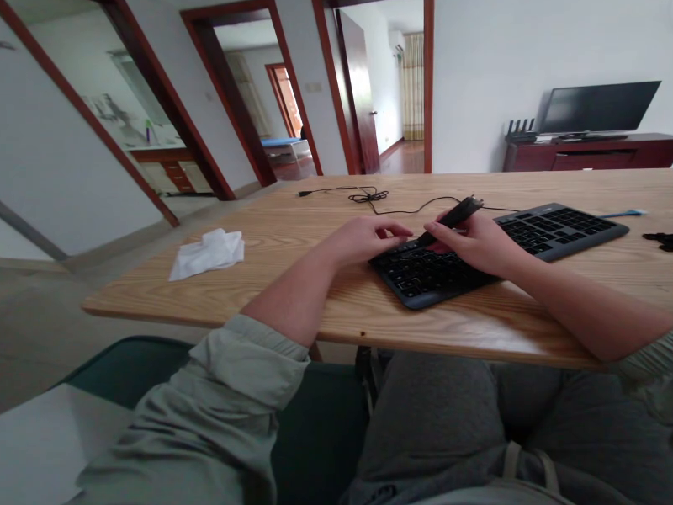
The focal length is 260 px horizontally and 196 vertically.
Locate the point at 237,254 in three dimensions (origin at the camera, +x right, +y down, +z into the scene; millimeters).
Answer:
(-165, 2, 493)

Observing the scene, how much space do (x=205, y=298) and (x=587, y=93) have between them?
2801 mm

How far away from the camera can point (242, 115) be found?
282.7 cm

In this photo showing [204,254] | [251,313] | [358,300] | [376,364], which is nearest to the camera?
[251,313]

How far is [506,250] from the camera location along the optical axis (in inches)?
9.84

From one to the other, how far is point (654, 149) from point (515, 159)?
0.956 m

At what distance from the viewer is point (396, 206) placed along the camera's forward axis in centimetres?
58.2

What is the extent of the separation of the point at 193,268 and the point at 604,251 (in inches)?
25.37

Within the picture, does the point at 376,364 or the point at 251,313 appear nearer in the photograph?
the point at 251,313

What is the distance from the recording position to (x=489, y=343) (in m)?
0.255

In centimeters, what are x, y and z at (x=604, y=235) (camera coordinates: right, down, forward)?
(42.6, -3.3, 34.0)

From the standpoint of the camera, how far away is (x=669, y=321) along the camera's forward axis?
16.4cm

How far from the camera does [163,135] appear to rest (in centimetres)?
324.6

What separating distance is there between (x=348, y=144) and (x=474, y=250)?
2776 millimetres

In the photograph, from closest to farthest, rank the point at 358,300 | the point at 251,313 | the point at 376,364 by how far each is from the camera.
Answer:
the point at 251,313
the point at 358,300
the point at 376,364

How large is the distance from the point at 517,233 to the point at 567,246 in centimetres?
7.3

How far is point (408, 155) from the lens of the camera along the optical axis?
560.3 cm

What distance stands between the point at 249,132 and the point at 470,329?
3.394 m

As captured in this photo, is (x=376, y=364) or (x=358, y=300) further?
(x=376, y=364)

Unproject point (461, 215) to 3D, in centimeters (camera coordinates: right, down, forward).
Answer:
(14.7, -5.8, 27.9)

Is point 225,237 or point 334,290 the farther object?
point 225,237

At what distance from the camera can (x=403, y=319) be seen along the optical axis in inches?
11.74

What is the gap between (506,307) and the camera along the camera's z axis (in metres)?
0.280
